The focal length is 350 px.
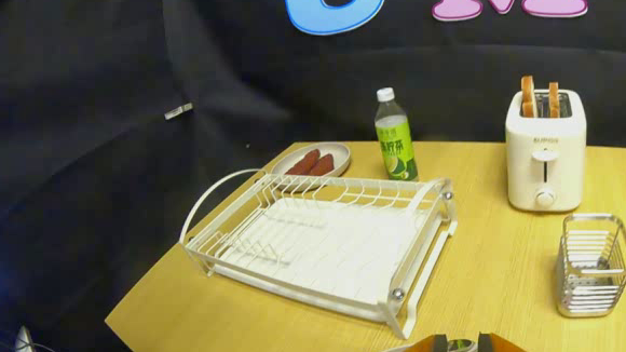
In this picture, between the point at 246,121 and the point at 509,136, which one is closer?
the point at 509,136

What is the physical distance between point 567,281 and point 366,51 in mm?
756

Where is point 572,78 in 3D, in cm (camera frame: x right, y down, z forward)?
(55.2, -27.4, 61.0)

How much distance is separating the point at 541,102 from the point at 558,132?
0.454 ft

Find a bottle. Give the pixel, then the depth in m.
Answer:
(395, 135), 0.611 m

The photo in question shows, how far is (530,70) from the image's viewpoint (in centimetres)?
65.6

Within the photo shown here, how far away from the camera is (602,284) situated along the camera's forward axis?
10.13 inches

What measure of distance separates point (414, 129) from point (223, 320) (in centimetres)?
68.4

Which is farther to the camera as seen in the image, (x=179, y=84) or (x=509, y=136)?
(x=179, y=84)

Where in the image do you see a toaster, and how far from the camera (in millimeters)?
[545,149], 408 millimeters

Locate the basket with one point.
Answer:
[595, 265]

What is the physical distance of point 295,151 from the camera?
92.4 cm

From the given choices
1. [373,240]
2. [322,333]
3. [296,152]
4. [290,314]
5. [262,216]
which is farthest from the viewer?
[296,152]

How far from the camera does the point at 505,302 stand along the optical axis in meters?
0.347

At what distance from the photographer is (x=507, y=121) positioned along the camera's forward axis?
0.462m

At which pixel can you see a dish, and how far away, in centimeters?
(312, 160), 86.5 centimeters

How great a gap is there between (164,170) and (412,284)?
989mm

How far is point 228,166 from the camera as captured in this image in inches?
49.81

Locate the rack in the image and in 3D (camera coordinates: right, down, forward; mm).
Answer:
[322, 238], at (12, 117, 590)

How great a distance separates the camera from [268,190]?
2.573 feet

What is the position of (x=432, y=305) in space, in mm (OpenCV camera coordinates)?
(137, 184, 392)

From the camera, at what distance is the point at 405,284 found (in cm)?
40.6
